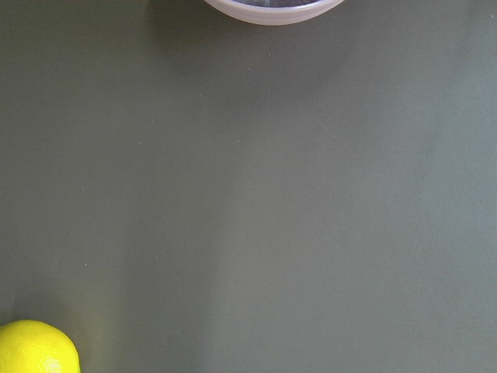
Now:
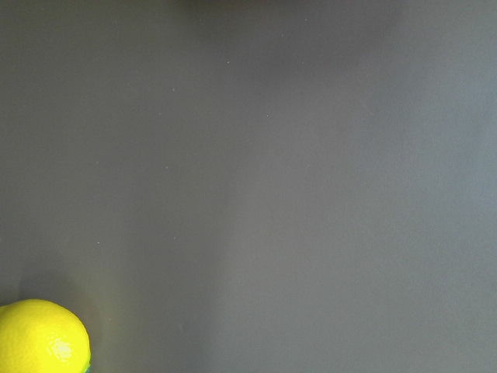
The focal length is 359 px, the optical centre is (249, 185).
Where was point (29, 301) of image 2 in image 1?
[21, 321]
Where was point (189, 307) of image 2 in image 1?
[172, 322]
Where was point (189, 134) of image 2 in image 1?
[168, 160]
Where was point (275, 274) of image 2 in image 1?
[251, 287]
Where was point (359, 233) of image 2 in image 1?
[327, 246]
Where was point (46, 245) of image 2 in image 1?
[36, 268]
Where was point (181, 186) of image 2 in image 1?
[161, 208]
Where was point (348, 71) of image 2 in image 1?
[310, 98]
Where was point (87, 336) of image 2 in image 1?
[76, 353]
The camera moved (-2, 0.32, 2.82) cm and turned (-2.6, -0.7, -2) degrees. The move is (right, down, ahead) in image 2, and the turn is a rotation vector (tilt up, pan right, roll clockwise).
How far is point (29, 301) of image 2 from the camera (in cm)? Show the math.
In image 1: (21, 321)
Lens distortion: small
Without the rotation = (21, 321) rotated by (2.6, 0.7, 2) degrees = (26, 294)
Parallax in y = 294 − 301 = -7 px, too small to triangulate
Depth ≈ 31.2 cm
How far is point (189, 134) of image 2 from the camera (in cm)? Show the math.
In image 1: (168, 160)
Lens distortion: small
Without the rotation = (168, 160) rotated by (2.6, 0.7, 2) degrees = (173, 141)
Parallax in x = 173 − 189 = -16 px
Pixels from centre = 173 − 249 = -76 px
Depth = (focal length × move right − pixels from centre × move ahead) ÷ parallax = (359 × (-2) − (-76) × 2.82) ÷ (-16) = (-718 − (-214.32)) ÷ (-16) = -503.68 ÷ (-16) = 31.5 cm
